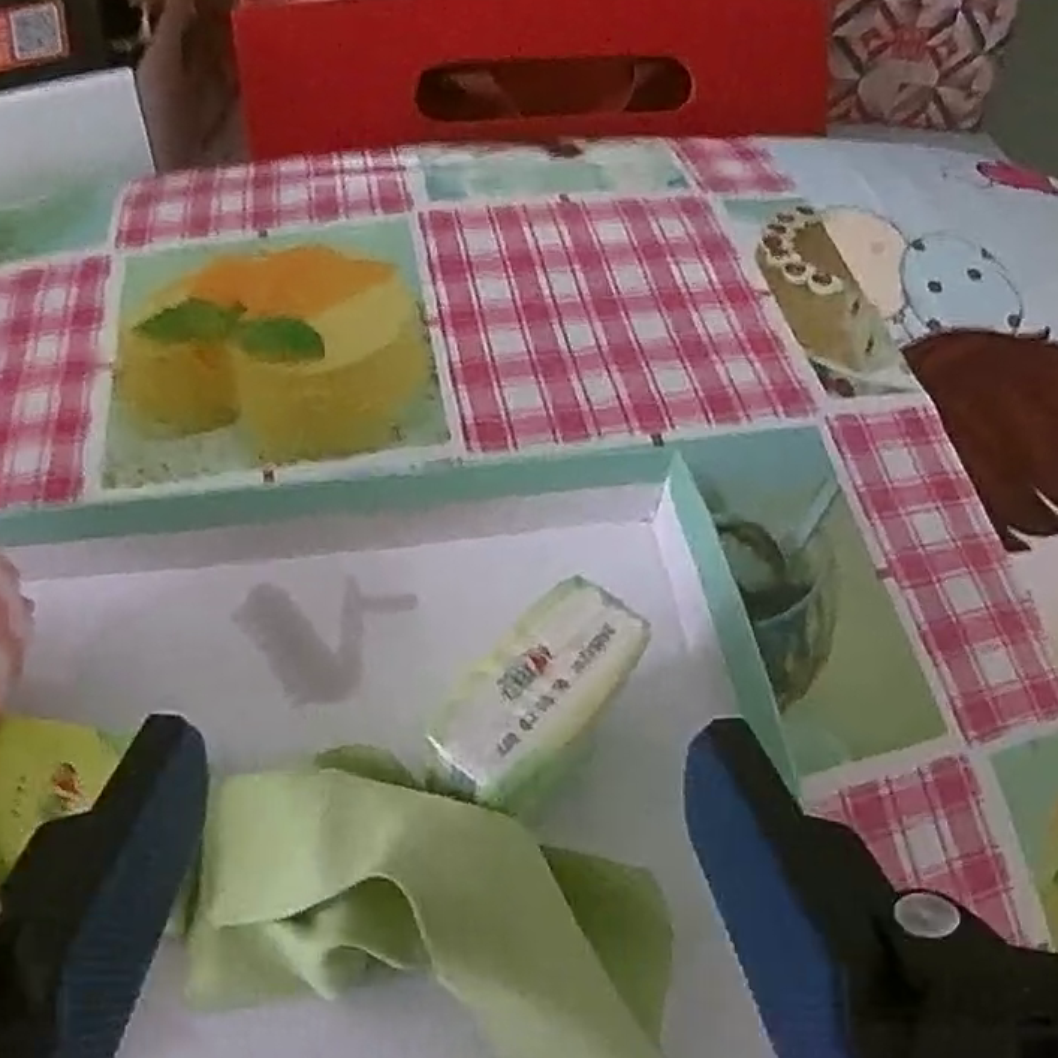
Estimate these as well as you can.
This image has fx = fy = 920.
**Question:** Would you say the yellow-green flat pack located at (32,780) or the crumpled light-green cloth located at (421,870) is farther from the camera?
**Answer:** the yellow-green flat pack

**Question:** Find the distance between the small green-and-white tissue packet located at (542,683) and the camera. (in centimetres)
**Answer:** Looks like 17.0cm.

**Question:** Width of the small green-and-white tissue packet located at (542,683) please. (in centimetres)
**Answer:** Roughly 2.4cm.

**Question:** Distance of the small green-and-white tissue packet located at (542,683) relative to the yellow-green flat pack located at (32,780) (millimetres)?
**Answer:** Best guess: 122mm.

